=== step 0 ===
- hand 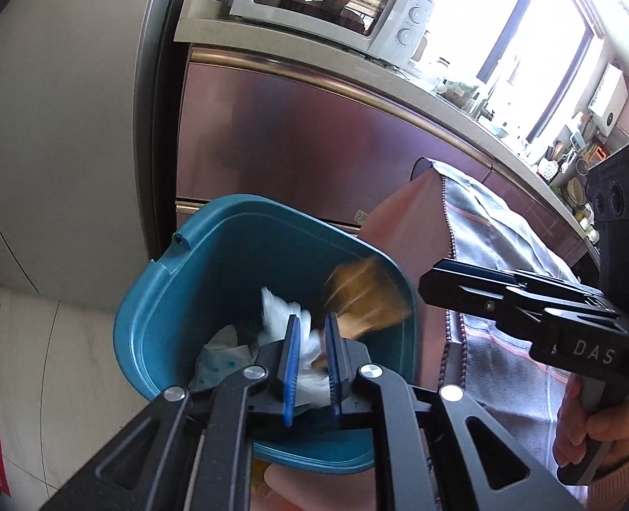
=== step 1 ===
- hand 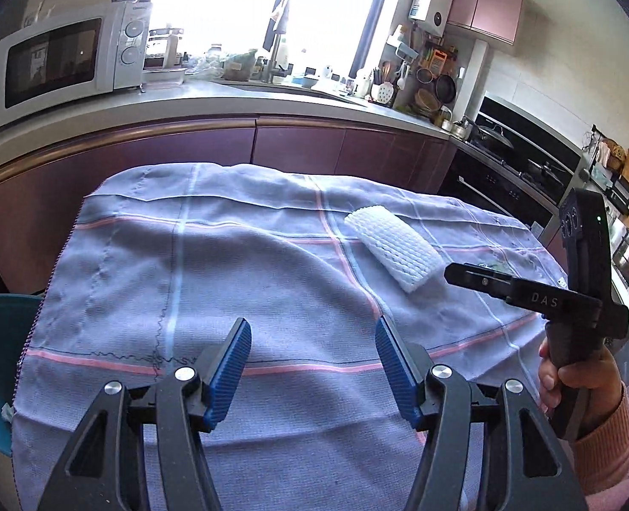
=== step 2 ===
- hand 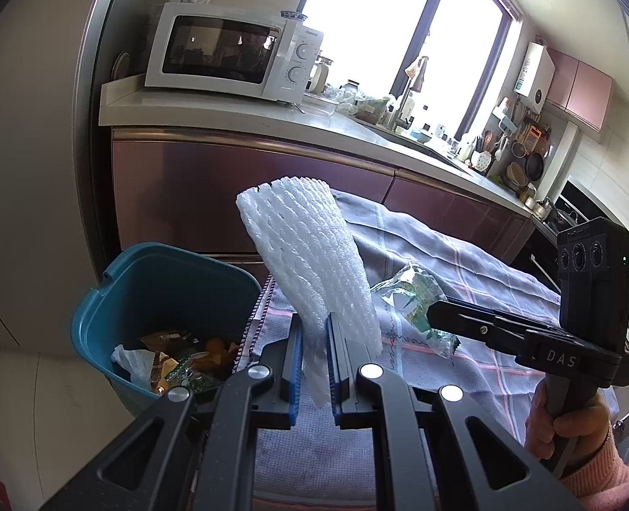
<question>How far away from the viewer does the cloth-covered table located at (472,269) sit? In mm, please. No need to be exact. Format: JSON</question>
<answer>{"result_mm": 432}</answer>
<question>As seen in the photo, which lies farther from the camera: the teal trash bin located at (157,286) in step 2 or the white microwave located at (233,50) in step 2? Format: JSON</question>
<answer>{"result": "white microwave"}</answer>
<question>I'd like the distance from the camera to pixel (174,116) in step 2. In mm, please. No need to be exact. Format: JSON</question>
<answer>{"result_mm": 403}</answer>
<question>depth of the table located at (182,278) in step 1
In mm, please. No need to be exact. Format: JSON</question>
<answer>{"result_mm": 198}</answer>
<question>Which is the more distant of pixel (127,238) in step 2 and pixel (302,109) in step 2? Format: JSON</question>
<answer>{"result": "pixel (302,109) in step 2"}</answer>
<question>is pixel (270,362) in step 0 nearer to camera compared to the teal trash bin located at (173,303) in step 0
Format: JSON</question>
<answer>{"result": true}</answer>
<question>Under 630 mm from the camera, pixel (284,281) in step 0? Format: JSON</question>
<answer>{"result": true}</answer>
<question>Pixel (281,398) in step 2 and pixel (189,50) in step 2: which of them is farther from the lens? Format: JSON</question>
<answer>{"result": "pixel (189,50) in step 2"}</answer>
